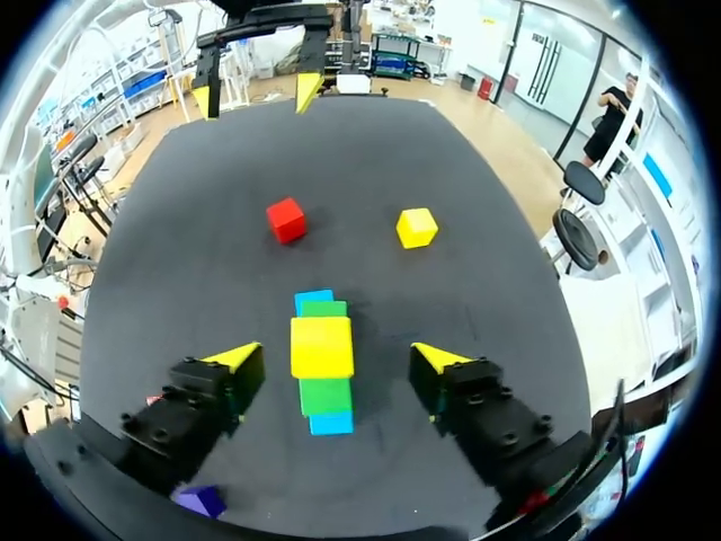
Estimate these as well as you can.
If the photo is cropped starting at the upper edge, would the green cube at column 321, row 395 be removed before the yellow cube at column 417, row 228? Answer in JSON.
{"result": "no"}
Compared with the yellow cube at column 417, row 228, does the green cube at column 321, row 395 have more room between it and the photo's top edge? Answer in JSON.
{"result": "yes"}
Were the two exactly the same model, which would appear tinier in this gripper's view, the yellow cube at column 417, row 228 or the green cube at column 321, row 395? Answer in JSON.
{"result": "the yellow cube"}
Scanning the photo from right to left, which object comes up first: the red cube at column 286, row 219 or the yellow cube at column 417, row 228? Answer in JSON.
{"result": "the yellow cube"}
